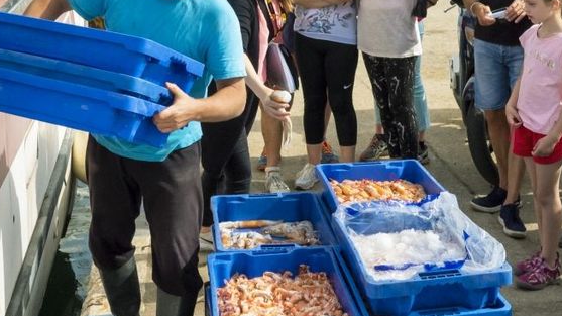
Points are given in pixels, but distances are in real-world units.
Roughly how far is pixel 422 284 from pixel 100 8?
5.18 ft

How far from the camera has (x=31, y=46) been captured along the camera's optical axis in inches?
116

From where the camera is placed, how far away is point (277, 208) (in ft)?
14.2

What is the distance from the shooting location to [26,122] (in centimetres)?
433

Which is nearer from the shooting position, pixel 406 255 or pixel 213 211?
pixel 406 255

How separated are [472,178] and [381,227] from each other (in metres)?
2.67

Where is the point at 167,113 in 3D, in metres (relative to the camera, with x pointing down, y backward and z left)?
(-0.14, -2.95, 0.36)

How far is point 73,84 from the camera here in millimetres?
2845

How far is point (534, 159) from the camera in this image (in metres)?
4.60

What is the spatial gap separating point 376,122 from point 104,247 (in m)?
3.54

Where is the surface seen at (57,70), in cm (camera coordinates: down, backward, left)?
(-28, -291, 71)

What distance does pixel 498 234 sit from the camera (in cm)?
527

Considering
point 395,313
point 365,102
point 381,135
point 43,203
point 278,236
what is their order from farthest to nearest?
point 365,102, point 381,135, point 43,203, point 278,236, point 395,313

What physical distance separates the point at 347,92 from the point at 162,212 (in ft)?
7.72

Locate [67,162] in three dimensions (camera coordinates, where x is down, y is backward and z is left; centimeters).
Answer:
(2, -591, 137)

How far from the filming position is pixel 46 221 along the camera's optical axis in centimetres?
482

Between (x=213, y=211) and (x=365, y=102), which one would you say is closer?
(x=213, y=211)

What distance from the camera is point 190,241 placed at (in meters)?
3.68

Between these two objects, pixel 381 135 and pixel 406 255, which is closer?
pixel 406 255

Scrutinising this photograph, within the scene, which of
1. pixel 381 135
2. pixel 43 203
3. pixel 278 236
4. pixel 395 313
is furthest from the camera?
pixel 381 135

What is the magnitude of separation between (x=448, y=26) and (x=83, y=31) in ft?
32.3

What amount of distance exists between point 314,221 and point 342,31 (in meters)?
1.69

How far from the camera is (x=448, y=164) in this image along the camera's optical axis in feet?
21.6
